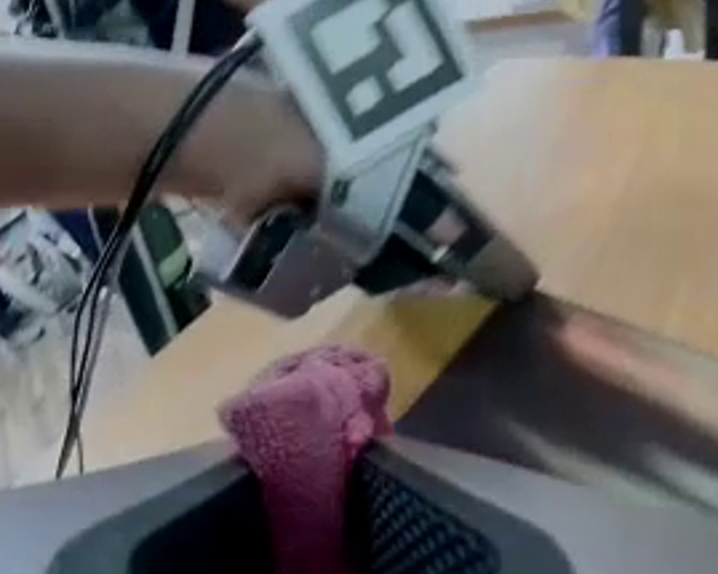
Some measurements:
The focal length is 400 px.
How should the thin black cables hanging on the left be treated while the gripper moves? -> Keep them slack and clear of the moving parts so they don't snag or get pulled.
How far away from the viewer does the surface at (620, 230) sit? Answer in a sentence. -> Seen from the camera, the surface at (620, 230) lies at a depth of 24.9 cm.
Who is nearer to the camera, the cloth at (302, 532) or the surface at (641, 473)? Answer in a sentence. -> When the cloth at (302, 532) and the surface at (641, 473) are compared by distance to the camera, the closer is the cloth at (302, 532).
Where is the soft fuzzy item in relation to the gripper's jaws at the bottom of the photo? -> It is held between the two jaws.
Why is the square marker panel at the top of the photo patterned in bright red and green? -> It isn't red and green; its pattern is dark and pale.
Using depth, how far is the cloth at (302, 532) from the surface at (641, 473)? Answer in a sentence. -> The surface at (641, 473) lies at a distance from the cloth at (302, 532) of about 14.3 cm.
